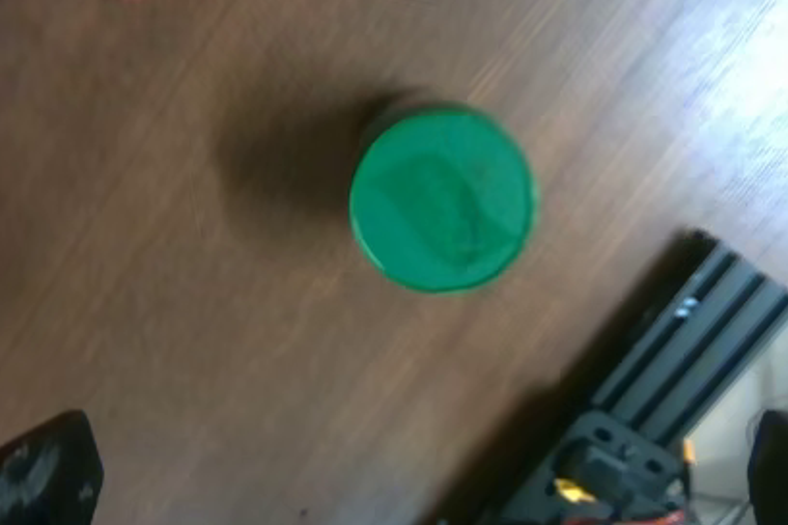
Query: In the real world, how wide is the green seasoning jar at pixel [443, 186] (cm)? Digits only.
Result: 6.5
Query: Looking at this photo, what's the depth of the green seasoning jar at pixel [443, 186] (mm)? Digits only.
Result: 216
